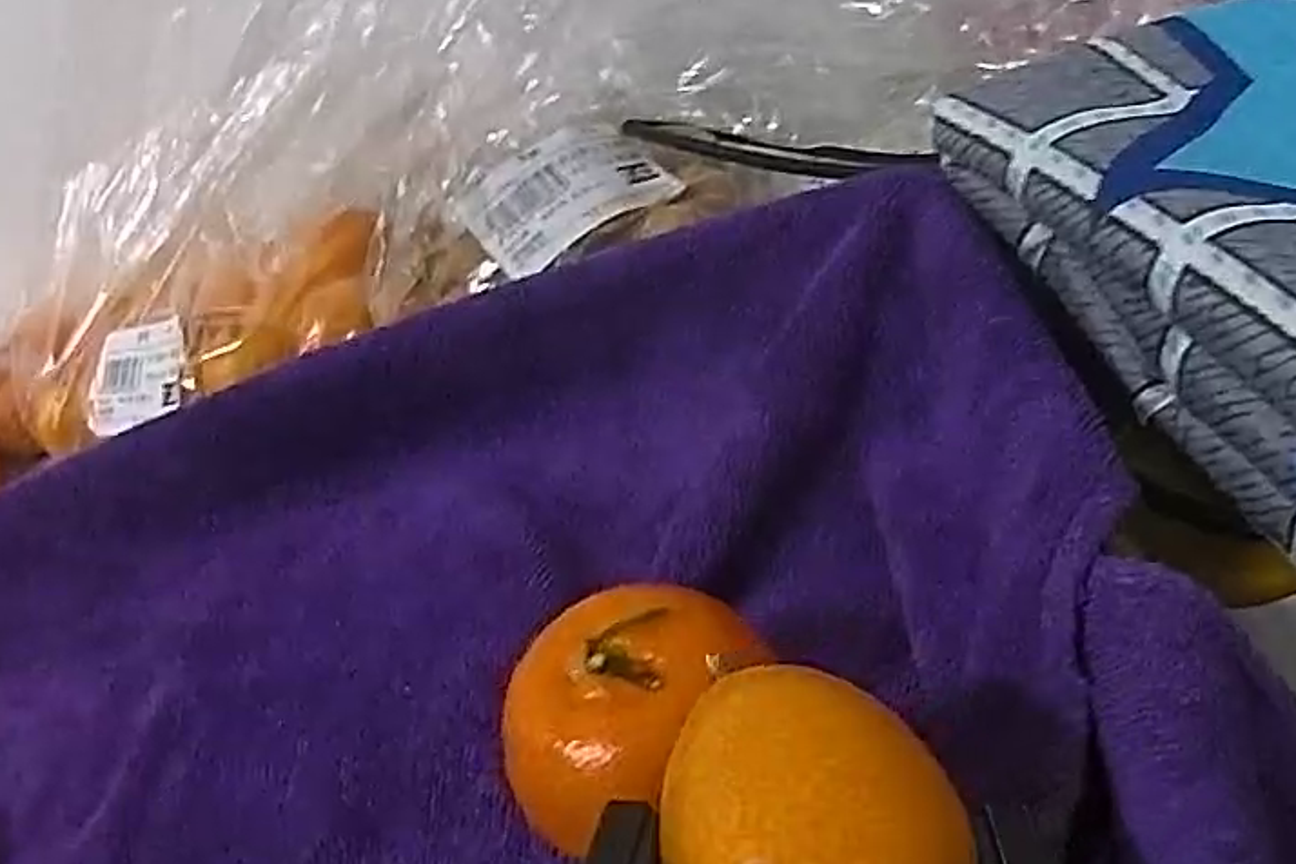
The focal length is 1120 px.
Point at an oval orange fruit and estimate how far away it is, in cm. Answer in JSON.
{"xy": [817, 844], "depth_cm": 10.0}
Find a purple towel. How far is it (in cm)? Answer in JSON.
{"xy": [182, 690], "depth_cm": 22.4}
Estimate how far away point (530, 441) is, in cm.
24.3
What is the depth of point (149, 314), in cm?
32.2
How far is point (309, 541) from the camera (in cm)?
25.0
